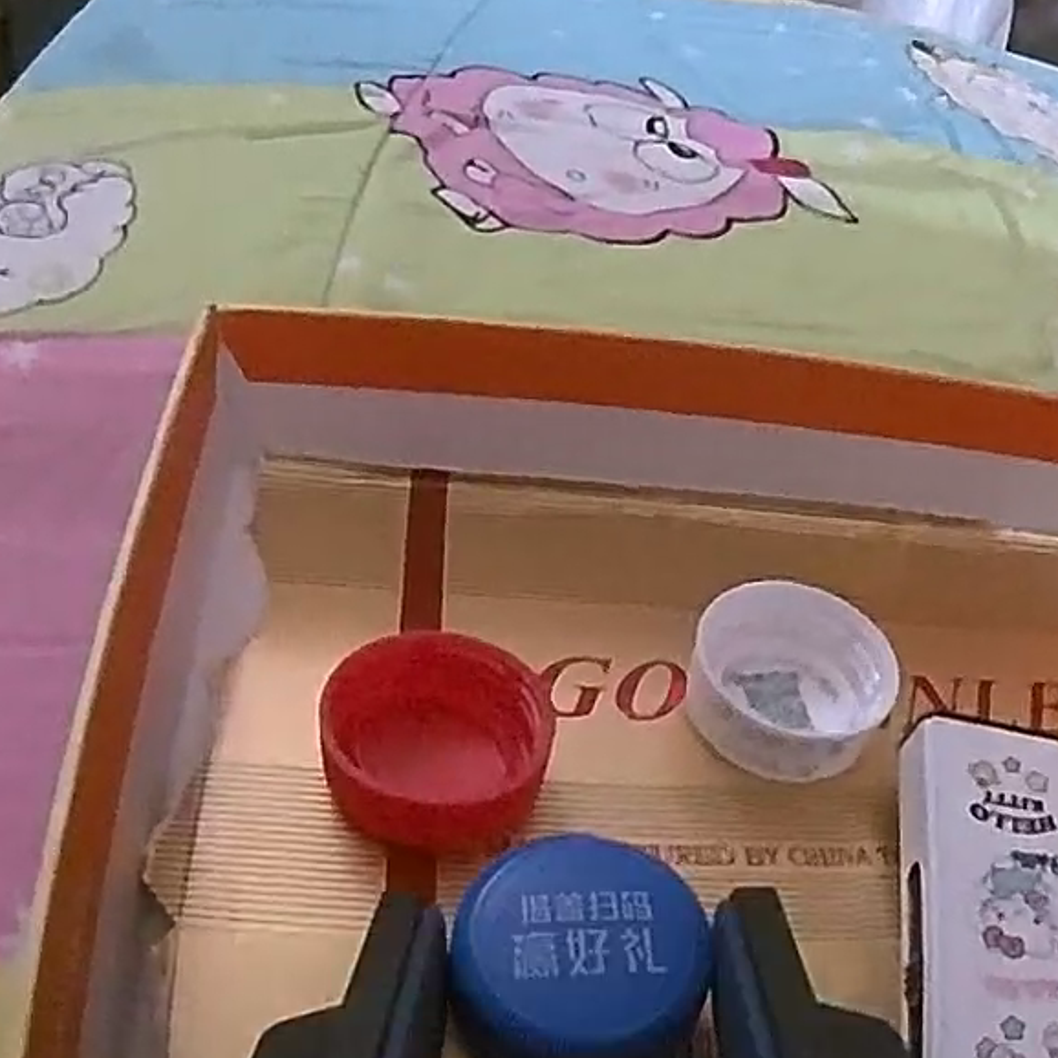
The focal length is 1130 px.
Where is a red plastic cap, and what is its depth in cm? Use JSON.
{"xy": [434, 734], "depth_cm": 14.7}
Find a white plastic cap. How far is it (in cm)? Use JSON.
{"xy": [798, 678], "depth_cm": 16.1}
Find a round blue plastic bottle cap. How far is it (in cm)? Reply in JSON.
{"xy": [582, 963], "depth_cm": 11.7}
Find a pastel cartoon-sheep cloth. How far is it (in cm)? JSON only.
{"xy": [595, 176], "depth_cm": 27.7}
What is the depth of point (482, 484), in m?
0.189
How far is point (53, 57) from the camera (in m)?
0.296
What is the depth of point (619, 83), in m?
0.321
